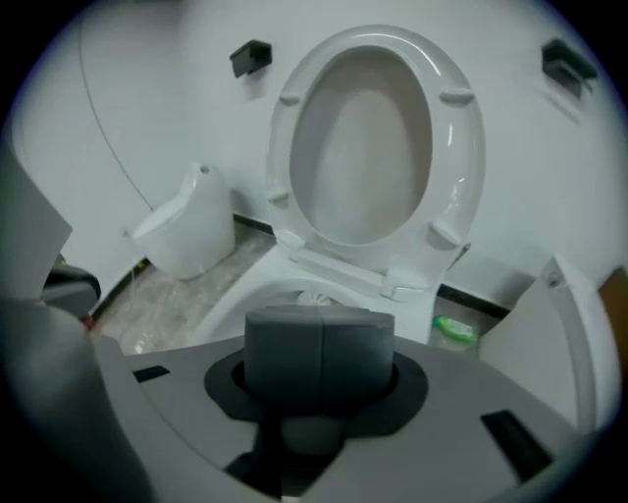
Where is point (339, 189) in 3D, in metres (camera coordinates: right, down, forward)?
(0.041, -0.120, 0.267)

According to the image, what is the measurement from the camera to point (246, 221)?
1.13 meters

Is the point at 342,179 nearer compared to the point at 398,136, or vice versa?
the point at 398,136

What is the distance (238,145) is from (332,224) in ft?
2.88

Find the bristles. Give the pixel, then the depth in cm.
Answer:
(316, 294), 30.7 cm

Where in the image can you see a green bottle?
(453, 329)

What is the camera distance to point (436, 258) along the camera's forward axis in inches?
7.21

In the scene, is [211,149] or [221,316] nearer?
[221,316]

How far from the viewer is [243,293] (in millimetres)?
278

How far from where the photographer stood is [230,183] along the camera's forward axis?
0.96 metres

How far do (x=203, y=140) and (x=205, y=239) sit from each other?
0.84 metres

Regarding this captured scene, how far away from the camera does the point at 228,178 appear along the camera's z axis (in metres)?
0.94

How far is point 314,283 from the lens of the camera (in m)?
0.30

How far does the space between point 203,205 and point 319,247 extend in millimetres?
771

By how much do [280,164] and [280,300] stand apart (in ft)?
0.94

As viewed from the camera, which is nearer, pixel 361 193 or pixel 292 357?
pixel 292 357

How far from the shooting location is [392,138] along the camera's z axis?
183 millimetres

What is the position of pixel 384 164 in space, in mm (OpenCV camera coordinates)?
(108, -143, 208)

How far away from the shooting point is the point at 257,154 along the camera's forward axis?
0.70 meters
